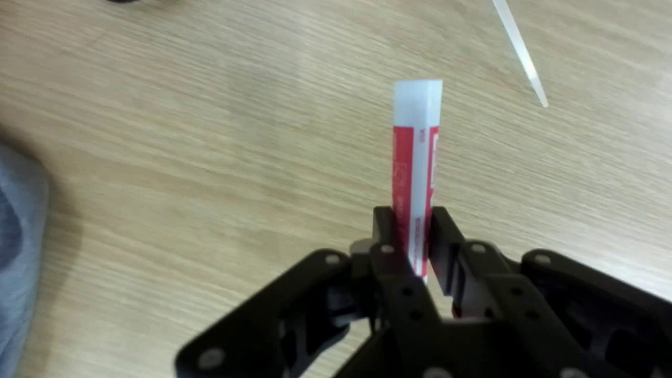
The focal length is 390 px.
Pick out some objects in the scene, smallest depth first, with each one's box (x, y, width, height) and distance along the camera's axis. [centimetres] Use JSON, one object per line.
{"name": "gray cloth", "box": [0, 146, 48, 232], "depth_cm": 20.3}
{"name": "white plastic strip", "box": [493, 0, 56, 108], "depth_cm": 20.9}

